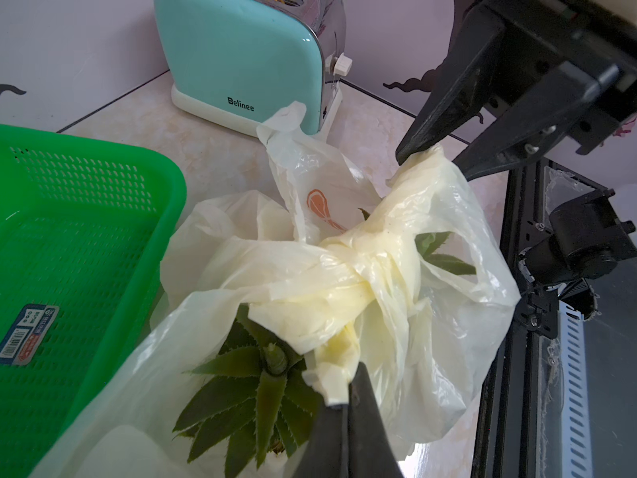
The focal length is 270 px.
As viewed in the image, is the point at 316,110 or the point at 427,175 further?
the point at 316,110

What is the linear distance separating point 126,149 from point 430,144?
337 millimetres

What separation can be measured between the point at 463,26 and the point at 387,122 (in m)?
0.459

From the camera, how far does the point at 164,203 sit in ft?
1.163

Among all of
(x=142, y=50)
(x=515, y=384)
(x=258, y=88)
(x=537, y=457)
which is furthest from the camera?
(x=142, y=50)

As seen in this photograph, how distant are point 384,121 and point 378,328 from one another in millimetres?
550

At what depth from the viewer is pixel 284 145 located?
15.5 cm

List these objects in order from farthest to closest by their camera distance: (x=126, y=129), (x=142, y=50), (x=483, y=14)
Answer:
1. (x=142, y=50)
2. (x=126, y=129)
3. (x=483, y=14)

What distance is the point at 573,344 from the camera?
1.179 ft

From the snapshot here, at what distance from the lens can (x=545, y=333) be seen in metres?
0.356

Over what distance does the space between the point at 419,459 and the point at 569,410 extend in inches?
8.36

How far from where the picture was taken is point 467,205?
125mm

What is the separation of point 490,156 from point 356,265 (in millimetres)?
96

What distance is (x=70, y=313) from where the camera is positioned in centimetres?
32.3

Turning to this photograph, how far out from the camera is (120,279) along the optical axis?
34.4 centimetres

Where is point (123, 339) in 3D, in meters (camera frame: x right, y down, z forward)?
(-0.159, 0.077, 0.240)

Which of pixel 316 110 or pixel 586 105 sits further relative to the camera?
pixel 316 110

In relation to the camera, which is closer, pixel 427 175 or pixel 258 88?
pixel 427 175

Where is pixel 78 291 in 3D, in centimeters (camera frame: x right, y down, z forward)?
(-27.0, 5.5, 33.4)

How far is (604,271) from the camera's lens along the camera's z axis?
0.314 m

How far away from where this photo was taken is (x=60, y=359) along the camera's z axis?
302mm

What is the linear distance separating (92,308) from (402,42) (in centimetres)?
69.1

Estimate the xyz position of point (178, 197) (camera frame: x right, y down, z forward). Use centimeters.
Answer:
(-14.9, -4.3, 30.3)
